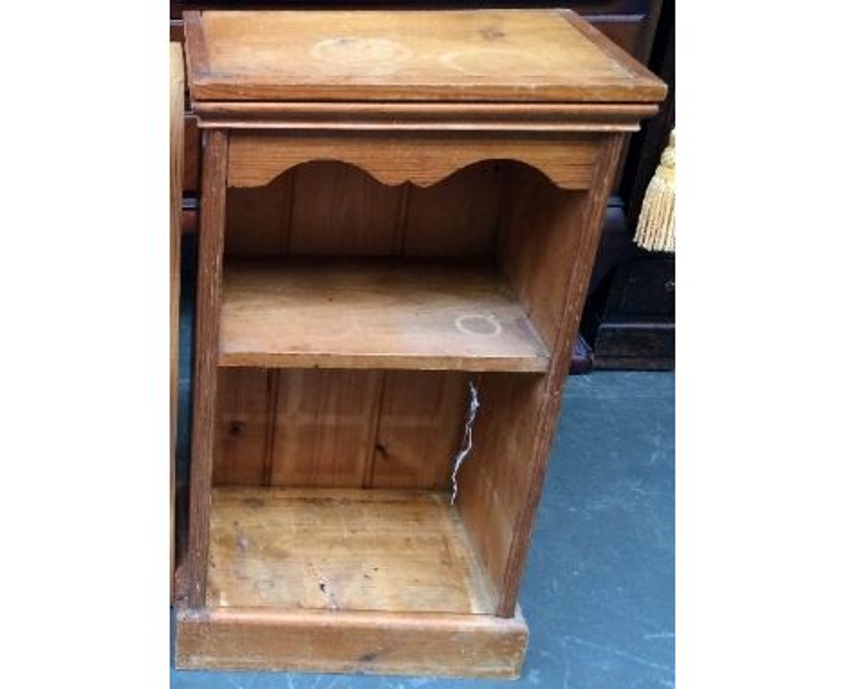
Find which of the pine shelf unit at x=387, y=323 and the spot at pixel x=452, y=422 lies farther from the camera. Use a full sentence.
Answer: Between the pine shelf unit at x=387, y=323 and the spot at pixel x=452, y=422, the more distant from the lens is the spot at pixel x=452, y=422.
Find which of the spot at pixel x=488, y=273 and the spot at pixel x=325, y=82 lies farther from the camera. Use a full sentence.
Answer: Between the spot at pixel x=488, y=273 and the spot at pixel x=325, y=82, the more distant from the lens is the spot at pixel x=488, y=273.
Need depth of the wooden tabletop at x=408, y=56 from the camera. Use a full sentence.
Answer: The wooden tabletop at x=408, y=56 has a depth from the camera of 1.9 m.
